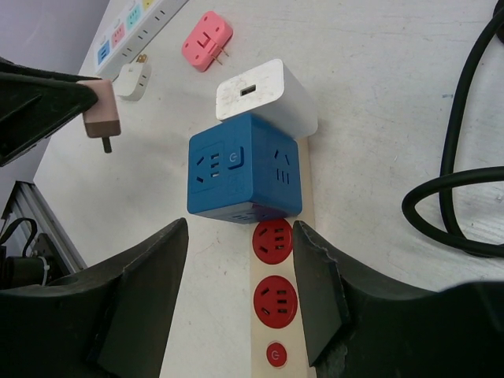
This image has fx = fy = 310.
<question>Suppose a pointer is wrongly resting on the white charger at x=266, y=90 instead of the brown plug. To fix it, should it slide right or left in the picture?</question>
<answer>left</answer>
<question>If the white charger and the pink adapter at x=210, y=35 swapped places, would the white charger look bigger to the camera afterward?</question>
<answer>no</answer>
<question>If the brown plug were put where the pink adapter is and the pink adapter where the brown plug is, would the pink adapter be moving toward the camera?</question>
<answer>yes</answer>
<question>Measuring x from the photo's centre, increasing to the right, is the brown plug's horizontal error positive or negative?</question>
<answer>negative</answer>
